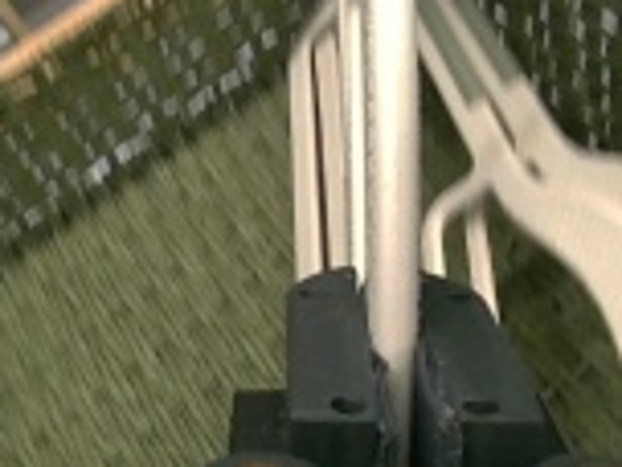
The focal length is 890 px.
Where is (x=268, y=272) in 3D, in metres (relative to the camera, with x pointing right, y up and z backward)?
(-0.015, -0.014, -0.310)

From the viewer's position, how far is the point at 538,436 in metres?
0.079

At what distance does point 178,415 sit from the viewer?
0.288 metres

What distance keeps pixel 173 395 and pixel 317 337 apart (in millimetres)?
208

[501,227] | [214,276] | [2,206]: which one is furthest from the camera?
[2,206]

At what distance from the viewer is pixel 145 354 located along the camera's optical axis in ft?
1.003

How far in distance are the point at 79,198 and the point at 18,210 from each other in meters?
0.025

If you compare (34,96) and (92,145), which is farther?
(92,145)

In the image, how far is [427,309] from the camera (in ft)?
0.331

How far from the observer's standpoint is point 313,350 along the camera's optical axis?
0.091m

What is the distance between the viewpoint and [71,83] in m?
0.325

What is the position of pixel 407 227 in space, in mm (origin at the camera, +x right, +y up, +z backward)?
(10, 0, -92)

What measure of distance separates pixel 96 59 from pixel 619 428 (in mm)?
216

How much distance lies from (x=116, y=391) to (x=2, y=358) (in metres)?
0.054

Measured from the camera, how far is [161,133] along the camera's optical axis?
0.358 m

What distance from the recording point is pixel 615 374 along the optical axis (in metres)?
0.251

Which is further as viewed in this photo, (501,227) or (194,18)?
(194,18)

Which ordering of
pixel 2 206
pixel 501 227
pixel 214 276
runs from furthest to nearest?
pixel 2 206
pixel 214 276
pixel 501 227

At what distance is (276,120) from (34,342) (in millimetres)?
125

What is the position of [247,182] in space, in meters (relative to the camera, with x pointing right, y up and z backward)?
(-0.024, 0.019, -0.337)

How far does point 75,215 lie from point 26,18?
1.349 m

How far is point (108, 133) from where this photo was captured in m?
0.345
